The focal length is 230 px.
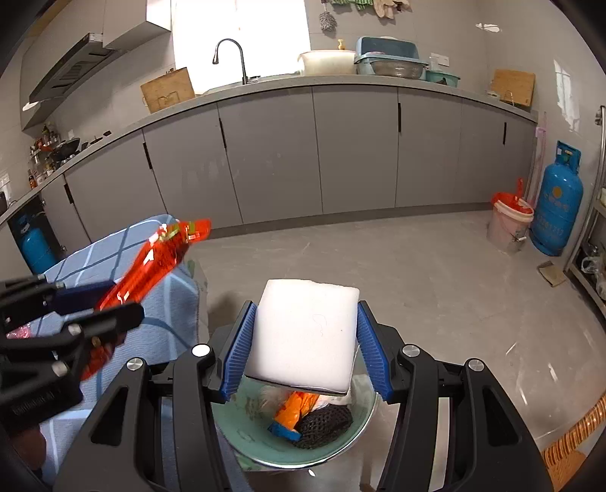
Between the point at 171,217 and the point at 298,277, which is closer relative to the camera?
the point at 171,217

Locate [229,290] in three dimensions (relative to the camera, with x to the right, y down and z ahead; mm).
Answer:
(-315, 175, 951)

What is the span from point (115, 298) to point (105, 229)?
1.593 metres

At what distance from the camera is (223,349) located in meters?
0.079

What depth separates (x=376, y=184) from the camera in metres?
1.131

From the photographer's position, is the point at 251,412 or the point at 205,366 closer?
the point at 205,366

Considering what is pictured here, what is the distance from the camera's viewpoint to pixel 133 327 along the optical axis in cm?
10.2

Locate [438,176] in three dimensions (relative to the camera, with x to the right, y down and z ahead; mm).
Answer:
(752, -402, 1110)

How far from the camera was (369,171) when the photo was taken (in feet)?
3.571

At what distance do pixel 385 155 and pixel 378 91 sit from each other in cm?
32.7

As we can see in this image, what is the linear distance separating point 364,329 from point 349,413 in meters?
0.289

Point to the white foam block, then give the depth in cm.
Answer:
[305, 335], 10.4 cm

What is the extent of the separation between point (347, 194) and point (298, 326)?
1.126 metres

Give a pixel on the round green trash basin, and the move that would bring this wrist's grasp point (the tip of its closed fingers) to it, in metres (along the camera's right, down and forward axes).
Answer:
(242, 435), offset (-0.083, 0.215, 0.103)

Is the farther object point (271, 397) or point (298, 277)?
point (298, 277)

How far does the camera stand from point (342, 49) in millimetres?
977

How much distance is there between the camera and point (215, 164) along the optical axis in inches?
39.96

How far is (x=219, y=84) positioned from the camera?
4.020 feet

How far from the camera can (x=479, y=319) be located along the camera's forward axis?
659 millimetres
